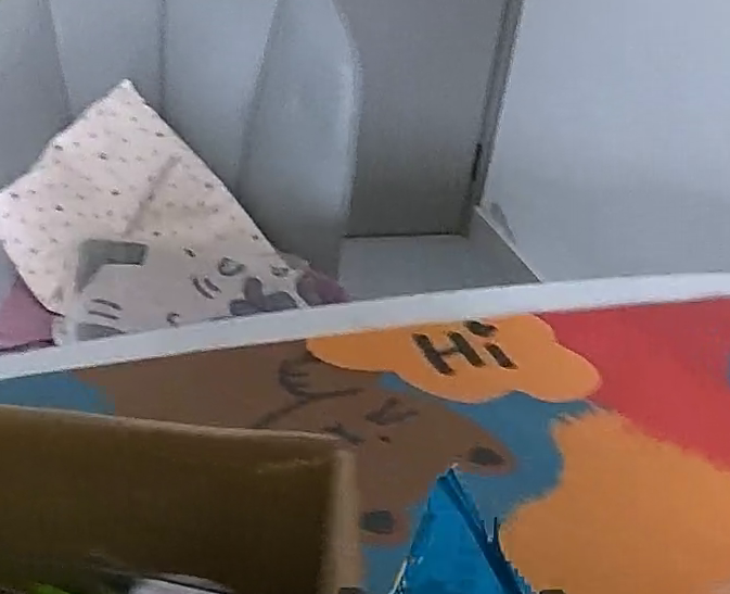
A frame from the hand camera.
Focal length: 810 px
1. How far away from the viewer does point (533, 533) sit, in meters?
0.355 m
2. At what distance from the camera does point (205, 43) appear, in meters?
0.976 m
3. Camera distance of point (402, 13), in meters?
1.902 m
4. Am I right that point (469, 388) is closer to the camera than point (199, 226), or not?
yes
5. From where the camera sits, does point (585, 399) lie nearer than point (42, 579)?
no
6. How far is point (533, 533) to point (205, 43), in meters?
0.806 m
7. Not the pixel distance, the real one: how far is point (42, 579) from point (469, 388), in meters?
0.258 m
